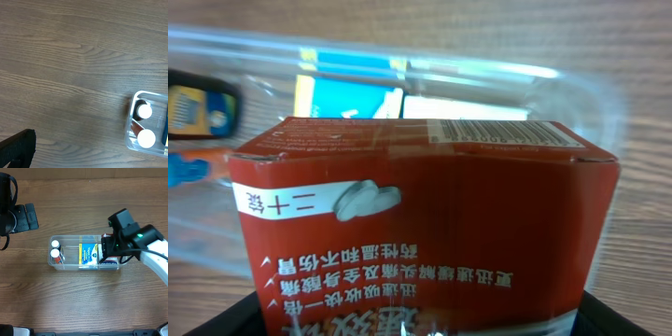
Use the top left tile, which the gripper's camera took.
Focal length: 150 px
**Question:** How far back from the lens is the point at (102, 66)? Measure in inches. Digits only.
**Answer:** 17.2

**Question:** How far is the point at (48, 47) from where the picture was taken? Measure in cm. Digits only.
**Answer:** 46.3

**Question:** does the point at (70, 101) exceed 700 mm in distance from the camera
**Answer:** No

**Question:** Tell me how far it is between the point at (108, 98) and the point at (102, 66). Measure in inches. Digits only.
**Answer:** 3.7

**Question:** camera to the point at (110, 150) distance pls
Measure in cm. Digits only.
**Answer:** 40.8

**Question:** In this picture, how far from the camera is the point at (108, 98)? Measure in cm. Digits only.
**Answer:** 42.5

